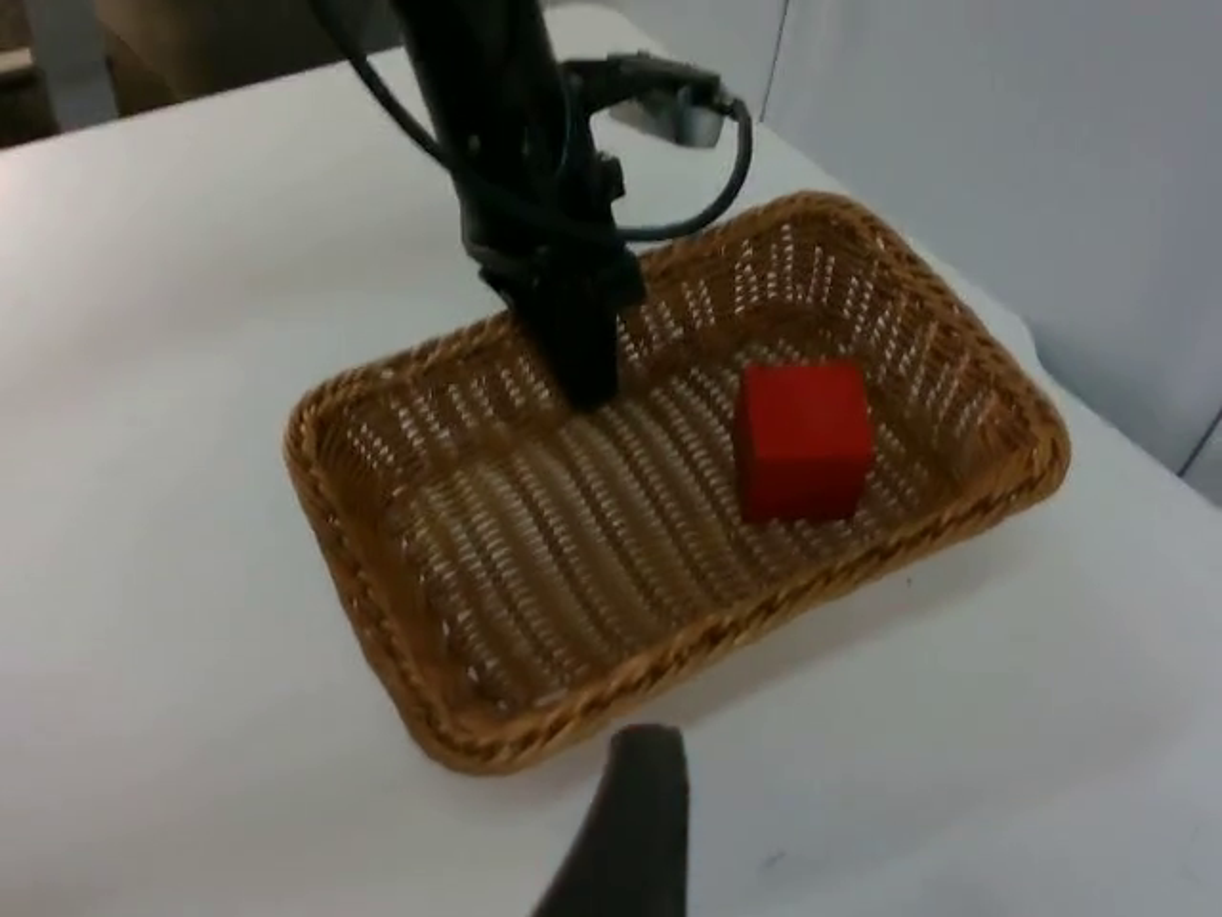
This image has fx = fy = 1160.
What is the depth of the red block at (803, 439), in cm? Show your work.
Physical size ≈ 7.7 cm
Opposite edges: (800, 365), (807, 518)
Apparent size = √((807 - 800)² + (518 - 365)²) = 153 px
Depth = focal length × physical size / apparent size = 1160 × 7.7 / 153 = 58.4 cm
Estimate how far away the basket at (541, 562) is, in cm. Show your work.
Physical size ≈ 33.9 cm
Opposite edges: (349, 615), (958, 300)
Apparent size = √((958 - 349)² + (615 - 300)²) = 686 px
Depth = focal length × physical size / apparent size = 1160 × 33.9 / 686 = 57.3 cm
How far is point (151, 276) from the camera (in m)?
0.72
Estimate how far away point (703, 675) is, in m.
0.57
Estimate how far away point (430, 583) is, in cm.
57.1
